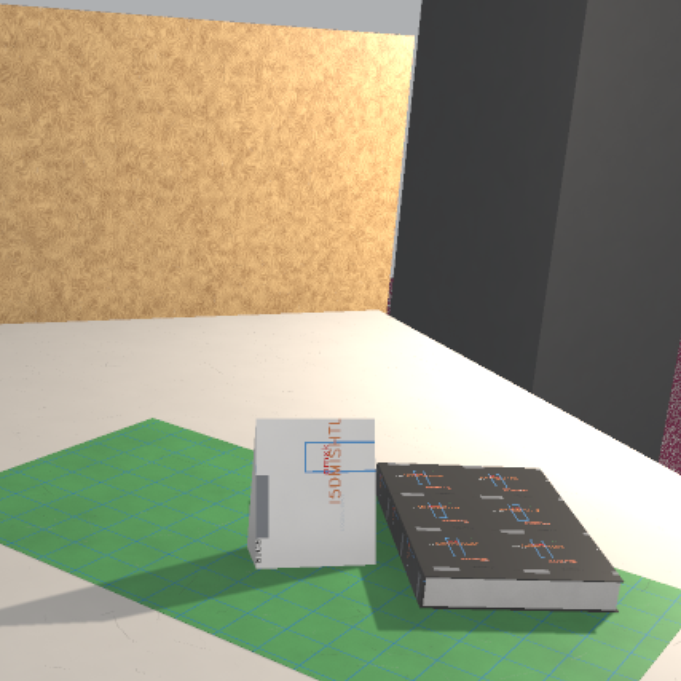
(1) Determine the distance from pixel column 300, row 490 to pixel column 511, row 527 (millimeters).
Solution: 166 millimeters
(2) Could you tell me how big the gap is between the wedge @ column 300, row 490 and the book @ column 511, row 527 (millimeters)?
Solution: 21 millimeters
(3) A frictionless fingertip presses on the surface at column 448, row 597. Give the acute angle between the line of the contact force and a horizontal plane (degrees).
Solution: 1 deg
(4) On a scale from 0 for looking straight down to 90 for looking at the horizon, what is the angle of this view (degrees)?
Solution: 74 deg
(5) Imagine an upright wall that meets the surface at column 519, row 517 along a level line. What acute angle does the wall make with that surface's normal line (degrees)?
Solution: 0 deg
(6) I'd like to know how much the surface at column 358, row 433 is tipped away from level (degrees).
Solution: 70 deg
